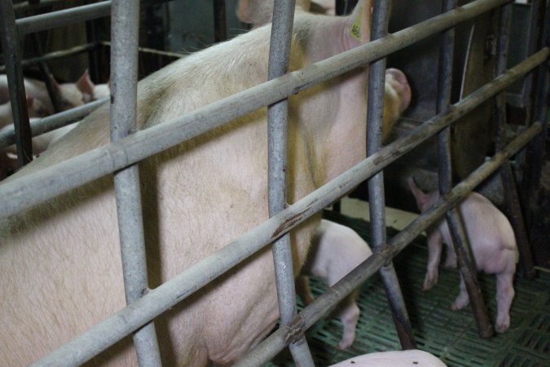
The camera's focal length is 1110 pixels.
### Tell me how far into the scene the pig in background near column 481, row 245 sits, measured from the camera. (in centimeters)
227

